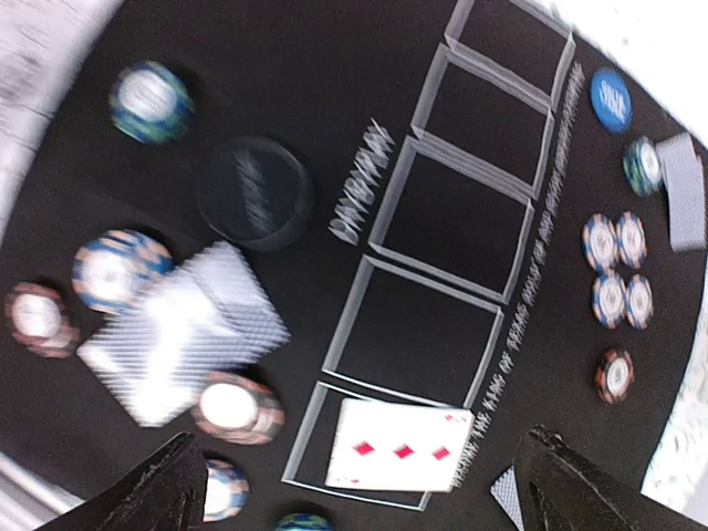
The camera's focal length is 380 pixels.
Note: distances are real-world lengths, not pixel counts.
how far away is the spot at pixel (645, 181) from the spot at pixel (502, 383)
215 mm
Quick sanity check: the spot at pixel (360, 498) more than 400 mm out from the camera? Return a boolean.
false
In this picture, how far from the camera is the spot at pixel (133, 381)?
197 mm
